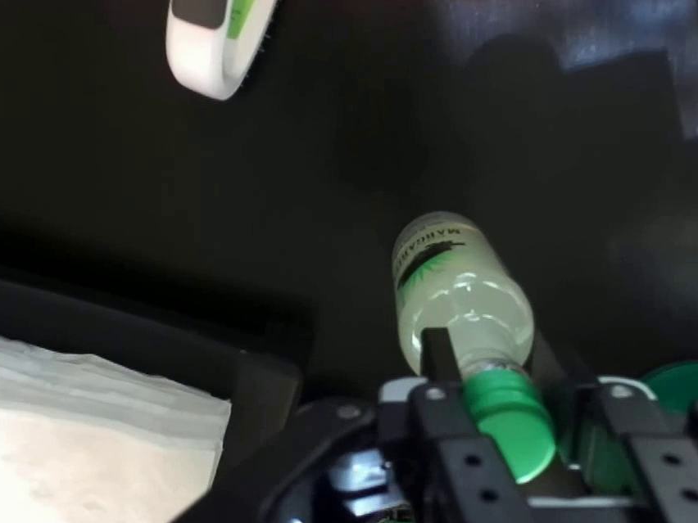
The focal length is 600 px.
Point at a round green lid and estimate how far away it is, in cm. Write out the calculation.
Location: (502, 399)
Endpoints: (485, 371), (543, 470)
Span in pixels = √((543 - 485)² + (470 - 371)²) = 115 px
Actual span ≈ 2.8 cm
Depth = focal length · actual span / span in pixels = 600 · 2.8 / 115 = 14.6 cm
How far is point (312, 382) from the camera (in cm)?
32.7
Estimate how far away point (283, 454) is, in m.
0.106
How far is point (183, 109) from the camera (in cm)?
27.5
